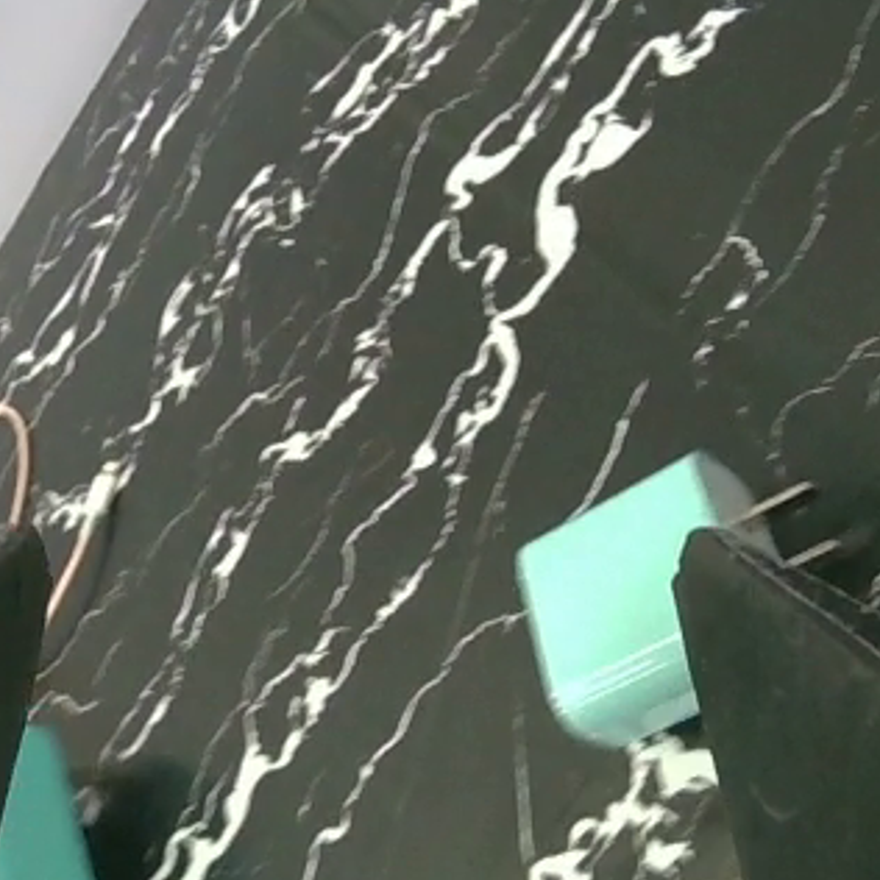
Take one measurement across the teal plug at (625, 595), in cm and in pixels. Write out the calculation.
Actual size ~ 5.6 cm
Opposite edges: (563, 721), (698, 452)
Apparent size = sqrt((698 - 563)**2 + (721 - 452)**2) = 301 px
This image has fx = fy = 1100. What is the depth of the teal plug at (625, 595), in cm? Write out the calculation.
Depth = focal length * actual size / apparent size = 1100 * 5.6 / 301 = 20.5 cm
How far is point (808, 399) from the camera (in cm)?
22.2
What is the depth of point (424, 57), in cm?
37.2
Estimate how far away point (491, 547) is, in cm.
26.7
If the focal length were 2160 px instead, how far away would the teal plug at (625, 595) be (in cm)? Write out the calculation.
Depth = focal length * actual size / apparent size = 2160 * 5.6 / 301 = 40.2 cm
